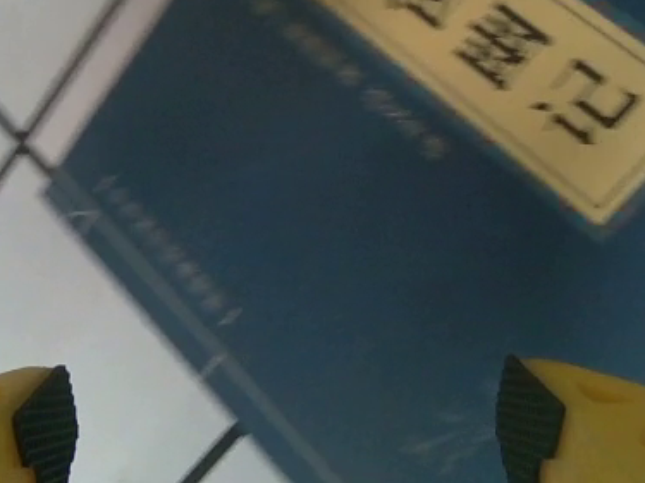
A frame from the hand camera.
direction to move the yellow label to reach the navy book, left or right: left
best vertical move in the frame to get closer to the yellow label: up
